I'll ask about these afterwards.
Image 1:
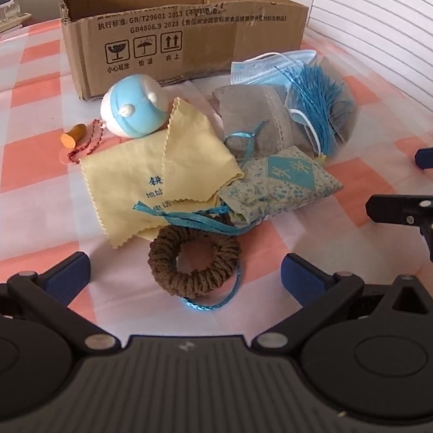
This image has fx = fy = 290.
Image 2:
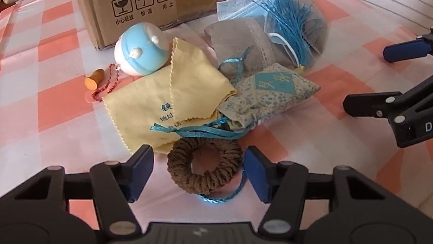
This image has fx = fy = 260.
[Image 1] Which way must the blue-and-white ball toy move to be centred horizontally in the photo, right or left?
Right.
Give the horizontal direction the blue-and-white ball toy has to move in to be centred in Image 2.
Right.
